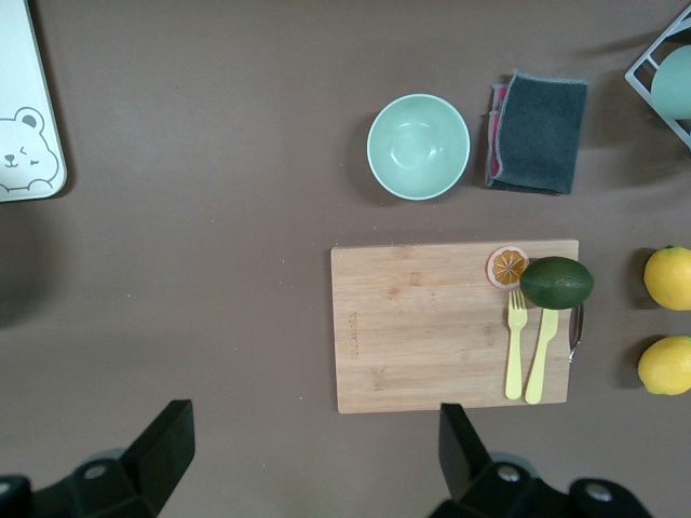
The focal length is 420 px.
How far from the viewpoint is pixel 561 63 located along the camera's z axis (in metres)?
0.517

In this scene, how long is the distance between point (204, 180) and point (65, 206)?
0.189m

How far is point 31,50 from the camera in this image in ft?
1.642

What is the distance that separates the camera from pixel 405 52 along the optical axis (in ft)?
1.683

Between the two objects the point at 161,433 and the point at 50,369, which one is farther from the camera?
the point at 50,369

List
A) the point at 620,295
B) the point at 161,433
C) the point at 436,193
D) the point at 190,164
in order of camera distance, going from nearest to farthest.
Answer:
the point at 161,433
the point at 436,193
the point at 190,164
the point at 620,295

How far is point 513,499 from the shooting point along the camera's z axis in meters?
0.095

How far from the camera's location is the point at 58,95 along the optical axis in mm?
517

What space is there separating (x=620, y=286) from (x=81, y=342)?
0.756 m

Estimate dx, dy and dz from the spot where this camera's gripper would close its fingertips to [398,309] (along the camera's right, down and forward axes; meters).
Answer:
(0.079, 0.005, 0.400)

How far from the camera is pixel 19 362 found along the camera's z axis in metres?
0.585

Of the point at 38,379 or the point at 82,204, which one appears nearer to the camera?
the point at 82,204

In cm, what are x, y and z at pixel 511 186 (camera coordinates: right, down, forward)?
(21.1, -9.7, 54.0)

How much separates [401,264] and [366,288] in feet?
0.182

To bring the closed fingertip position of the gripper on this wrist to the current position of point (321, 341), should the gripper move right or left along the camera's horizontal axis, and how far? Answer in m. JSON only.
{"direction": "left", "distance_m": 0.027}

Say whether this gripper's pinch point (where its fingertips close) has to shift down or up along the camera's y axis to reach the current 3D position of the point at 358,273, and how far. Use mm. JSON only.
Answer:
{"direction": "up", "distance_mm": 43}

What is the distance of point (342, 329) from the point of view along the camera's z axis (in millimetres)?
568

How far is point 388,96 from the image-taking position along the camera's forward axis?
523mm

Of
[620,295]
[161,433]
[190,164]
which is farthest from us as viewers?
[620,295]

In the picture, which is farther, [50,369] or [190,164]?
[50,369]

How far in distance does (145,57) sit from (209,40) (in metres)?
0.083

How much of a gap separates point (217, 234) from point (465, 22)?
41.2cm

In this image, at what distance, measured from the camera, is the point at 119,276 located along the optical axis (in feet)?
1.849

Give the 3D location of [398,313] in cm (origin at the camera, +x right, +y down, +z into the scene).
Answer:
(6.9, 7.1, 56.5)

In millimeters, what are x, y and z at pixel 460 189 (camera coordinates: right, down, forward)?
(147, -93, 547)

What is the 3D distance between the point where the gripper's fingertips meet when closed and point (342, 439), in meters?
0.497

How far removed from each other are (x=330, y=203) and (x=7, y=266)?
44.6 centimetres
